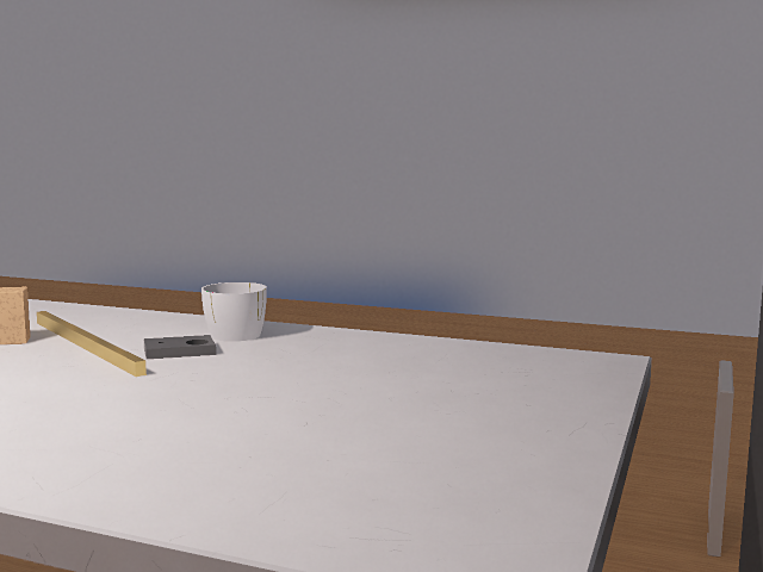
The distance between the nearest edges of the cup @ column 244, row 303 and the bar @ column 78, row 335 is 0.108 m.
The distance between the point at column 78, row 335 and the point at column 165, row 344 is 0.099 m.
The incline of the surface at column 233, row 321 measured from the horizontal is 80°.
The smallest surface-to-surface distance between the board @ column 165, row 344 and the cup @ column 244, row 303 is 0.014 m.
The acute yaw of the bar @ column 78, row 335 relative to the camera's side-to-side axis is 51°.
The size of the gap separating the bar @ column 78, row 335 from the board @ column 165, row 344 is 0.023 m.
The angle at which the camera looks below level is 10°.
